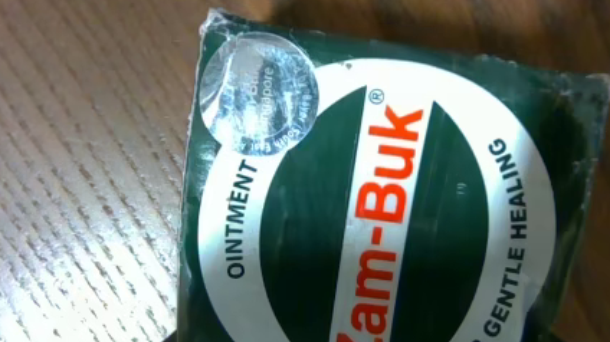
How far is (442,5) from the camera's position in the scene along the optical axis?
0.090 meters

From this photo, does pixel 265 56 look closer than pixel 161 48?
Yes

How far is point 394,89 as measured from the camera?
0.068 m

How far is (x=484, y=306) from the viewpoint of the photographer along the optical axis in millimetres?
70

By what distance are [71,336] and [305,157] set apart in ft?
0.224

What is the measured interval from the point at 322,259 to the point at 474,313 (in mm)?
25

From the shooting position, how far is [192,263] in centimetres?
7.4

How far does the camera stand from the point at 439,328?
0.071 m

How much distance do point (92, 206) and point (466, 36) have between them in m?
0.082

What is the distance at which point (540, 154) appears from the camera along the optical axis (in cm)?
6.7

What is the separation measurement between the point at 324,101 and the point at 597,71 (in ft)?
0.195

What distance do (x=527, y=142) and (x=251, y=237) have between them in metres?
0.044

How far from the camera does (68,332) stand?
100 millimetres

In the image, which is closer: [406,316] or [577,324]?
[406,316]

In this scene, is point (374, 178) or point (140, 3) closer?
point (374, 178)

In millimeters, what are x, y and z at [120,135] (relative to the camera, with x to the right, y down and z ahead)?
(-36, -7, 95)

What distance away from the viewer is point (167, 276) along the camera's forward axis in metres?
0.098

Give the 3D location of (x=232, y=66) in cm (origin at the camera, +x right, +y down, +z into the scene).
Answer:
(-1.0, -1.5, 7.0)

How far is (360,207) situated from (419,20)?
1.67 inches

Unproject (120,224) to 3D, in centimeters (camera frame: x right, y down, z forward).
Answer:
(-3.7, 1.1, 9.7)

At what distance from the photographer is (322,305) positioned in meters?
0.072
